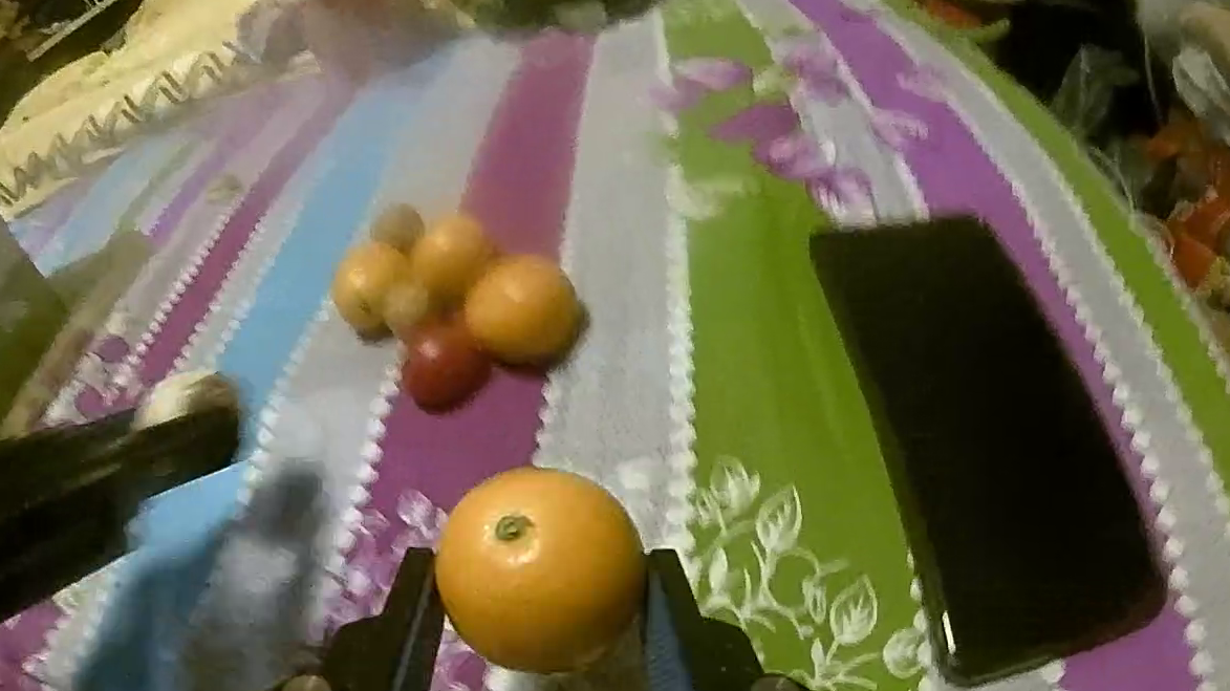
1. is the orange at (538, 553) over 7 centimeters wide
No
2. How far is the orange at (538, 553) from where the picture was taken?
Approximately 10.4 centimeters
